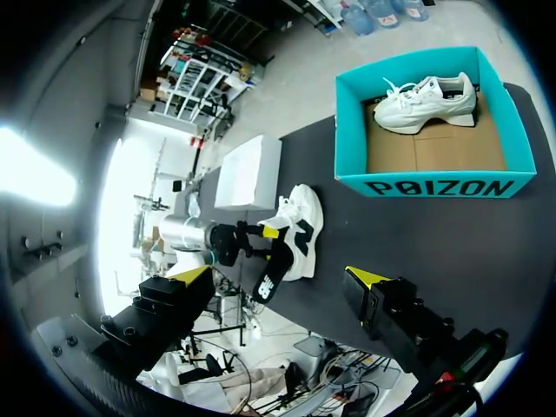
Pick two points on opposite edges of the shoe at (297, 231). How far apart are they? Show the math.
Actual span ≈ 23.8 cm
Edge pixels: (282, 196), (314, 270)
Apparent span = √((314 - 282)² + (270 - 196)²) = 81 px
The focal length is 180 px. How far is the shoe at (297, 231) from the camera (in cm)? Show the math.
Depth = focal length · actual span / apparent span = 180 · 23.8 / 81 = 52.9 cm
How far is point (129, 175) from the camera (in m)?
3.43
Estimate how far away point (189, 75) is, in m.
2.54
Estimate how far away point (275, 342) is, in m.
1.55
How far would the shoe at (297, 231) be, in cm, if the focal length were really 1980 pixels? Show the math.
Depth = focal length · actual span / apparent span = 1980 · 23.8 / 81 = 581.8 cm
